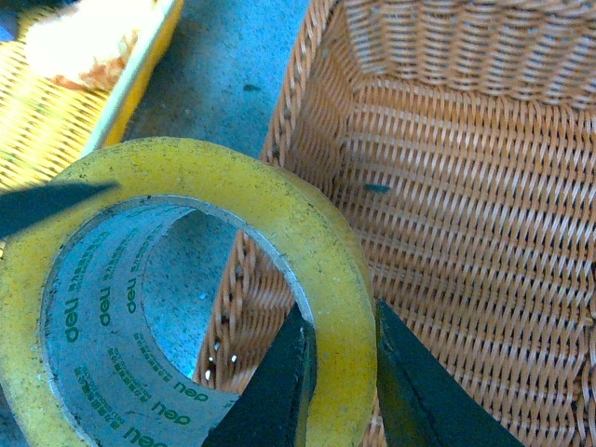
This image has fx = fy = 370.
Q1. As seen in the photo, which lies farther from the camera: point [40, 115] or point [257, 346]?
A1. That would be point [40, 115].

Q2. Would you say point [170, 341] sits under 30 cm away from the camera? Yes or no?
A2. yes

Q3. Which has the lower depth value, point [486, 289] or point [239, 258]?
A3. Point [239, 258] is in front.

